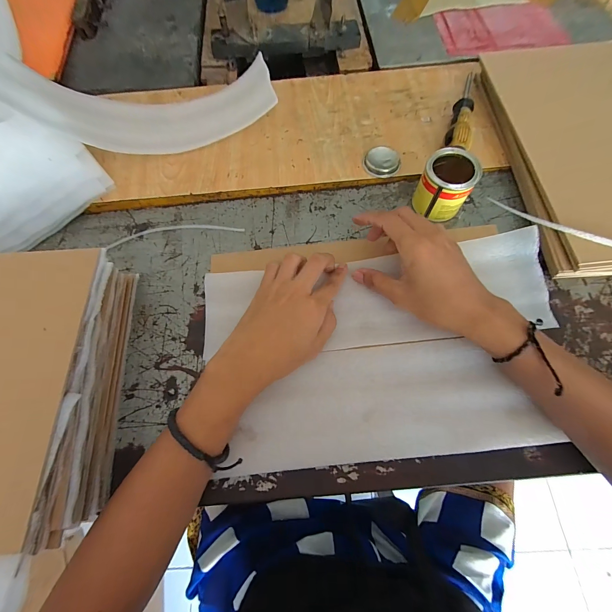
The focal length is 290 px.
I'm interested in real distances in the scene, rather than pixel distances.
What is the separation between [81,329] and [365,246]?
29.3 cm

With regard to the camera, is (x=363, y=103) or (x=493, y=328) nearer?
(x=493, y=328)

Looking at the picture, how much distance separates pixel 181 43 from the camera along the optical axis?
0.506 metres

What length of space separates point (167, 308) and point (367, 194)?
0.284 m

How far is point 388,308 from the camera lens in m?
0.309

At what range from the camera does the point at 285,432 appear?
27.4cm

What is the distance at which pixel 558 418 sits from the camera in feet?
0.827

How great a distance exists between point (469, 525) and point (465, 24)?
0.840 meters

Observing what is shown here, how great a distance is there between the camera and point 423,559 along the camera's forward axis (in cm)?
43.4

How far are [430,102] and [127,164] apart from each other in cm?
44.2

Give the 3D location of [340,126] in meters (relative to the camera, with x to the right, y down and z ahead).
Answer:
(0.050, -0.257, 0.415)

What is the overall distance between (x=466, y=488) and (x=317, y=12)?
85.9 centimetres

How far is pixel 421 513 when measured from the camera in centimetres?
50.3

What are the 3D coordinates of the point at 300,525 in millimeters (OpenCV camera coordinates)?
(-8, 349, 461)

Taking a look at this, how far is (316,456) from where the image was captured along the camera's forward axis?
0.267 m

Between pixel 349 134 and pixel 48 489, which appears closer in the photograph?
pixel 48 489

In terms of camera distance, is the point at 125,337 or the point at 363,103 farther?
the point at 363,103

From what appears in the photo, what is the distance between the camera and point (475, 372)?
27.7 centimetres

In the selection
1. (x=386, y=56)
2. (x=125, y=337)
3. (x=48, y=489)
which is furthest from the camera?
(x=386, y=56)

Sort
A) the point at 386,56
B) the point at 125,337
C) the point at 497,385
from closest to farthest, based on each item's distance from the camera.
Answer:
the point at 497,385
the point at 125,337
the point at 386,56

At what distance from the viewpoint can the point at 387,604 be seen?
395 millimetres

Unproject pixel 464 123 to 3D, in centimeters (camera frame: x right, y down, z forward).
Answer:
(20.1, -23.2, 36.8)

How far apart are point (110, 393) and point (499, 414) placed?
0.373 metres
